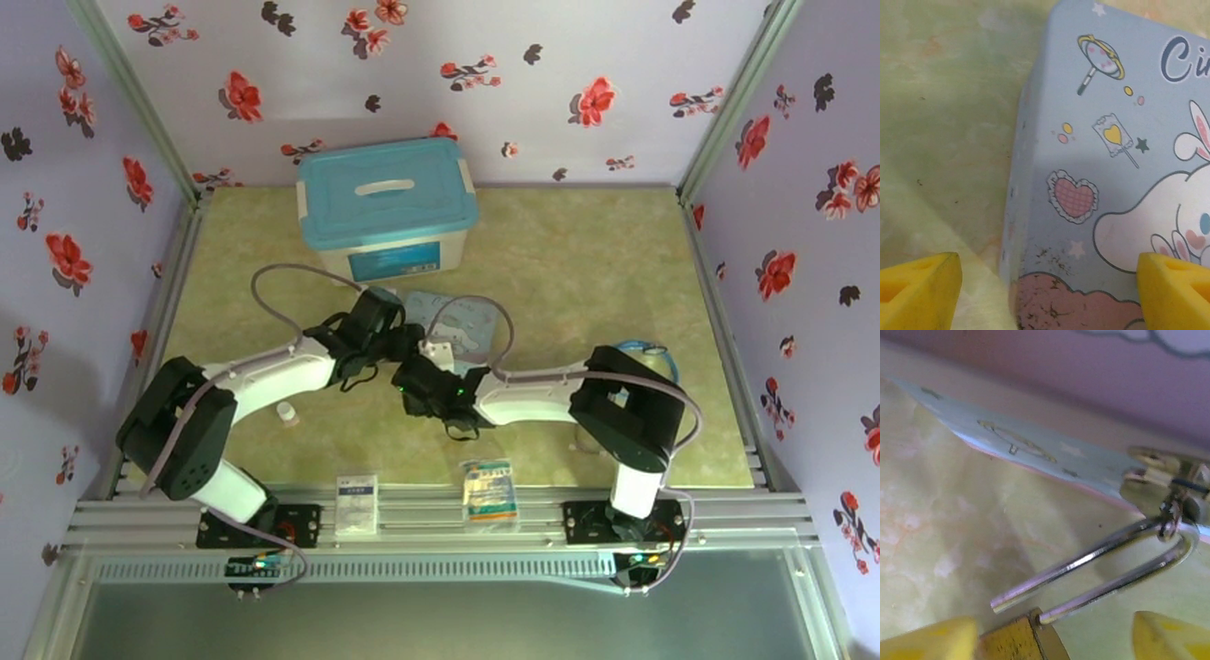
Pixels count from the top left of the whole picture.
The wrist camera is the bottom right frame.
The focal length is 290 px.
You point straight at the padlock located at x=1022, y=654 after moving 0.9 cm to the left and 0.2 cm down.
